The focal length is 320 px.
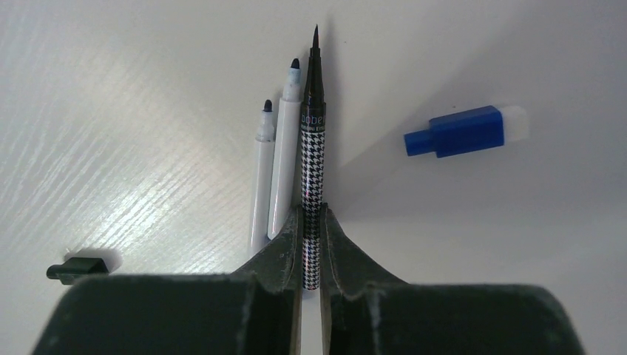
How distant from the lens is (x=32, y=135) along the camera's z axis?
0.160 meters

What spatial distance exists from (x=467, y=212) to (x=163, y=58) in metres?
0.144

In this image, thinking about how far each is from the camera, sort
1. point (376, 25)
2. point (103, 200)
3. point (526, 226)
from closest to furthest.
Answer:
1. point (376, 25)
2. point (526, 226)
3. point (103, 200)

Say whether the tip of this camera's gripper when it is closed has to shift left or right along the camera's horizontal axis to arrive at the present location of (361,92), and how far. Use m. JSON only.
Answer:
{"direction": "right", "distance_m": 0.019}

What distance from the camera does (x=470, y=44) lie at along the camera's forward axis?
110 mm

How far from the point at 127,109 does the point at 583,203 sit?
0.199 metres

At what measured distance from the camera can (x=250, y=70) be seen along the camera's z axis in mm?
127

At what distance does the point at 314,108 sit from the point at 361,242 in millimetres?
70

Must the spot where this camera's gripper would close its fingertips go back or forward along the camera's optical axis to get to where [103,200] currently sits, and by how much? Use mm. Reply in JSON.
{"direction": "forward", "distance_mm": 20}

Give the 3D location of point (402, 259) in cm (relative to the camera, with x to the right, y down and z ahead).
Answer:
(4.2, 3.9, 15.3)

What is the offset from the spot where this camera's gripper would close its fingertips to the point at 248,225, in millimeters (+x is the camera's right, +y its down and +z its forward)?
(-32, 7, 11)

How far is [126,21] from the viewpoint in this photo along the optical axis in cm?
12.7

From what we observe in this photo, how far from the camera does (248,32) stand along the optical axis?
12.1 centimetres

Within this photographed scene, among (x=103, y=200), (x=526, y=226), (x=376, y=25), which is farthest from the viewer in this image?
(x=103, y=200)

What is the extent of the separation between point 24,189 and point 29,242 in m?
0.041

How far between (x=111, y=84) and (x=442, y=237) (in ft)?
0.536

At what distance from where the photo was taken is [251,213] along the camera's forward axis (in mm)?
157

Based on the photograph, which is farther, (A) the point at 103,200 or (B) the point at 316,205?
(A) the point at 103,200

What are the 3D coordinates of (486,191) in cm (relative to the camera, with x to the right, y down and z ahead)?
(7.1, 0.6, 13.2)

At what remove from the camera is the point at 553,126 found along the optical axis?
0.117m

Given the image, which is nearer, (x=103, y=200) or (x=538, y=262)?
(x=538, y=262)

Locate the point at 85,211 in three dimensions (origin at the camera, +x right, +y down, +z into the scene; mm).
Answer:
(-129, 19, 176)

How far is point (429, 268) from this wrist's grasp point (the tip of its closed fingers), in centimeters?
6.2

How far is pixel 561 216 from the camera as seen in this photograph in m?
0.131

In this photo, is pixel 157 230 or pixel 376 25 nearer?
pixel 376 25

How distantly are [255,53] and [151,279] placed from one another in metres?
0.108

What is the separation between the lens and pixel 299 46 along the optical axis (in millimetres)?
120
